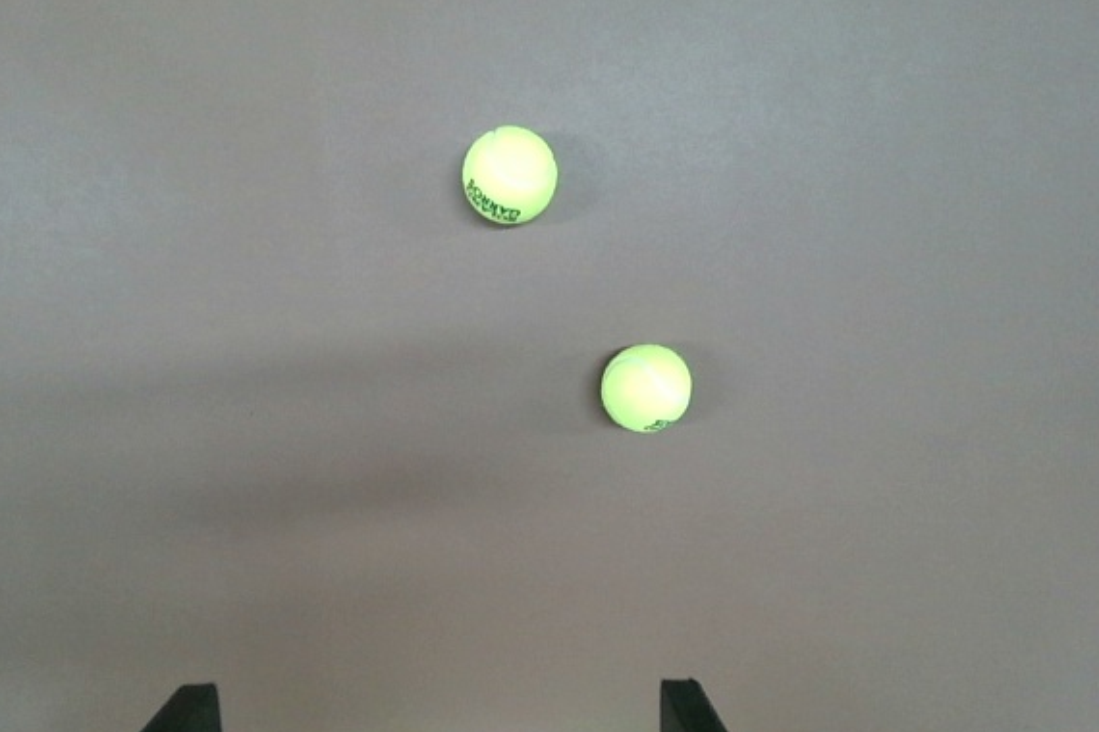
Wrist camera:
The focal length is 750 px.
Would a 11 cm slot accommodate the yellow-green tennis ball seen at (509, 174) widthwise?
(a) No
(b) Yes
(b)
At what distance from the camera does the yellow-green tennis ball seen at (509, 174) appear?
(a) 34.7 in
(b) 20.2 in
(b)
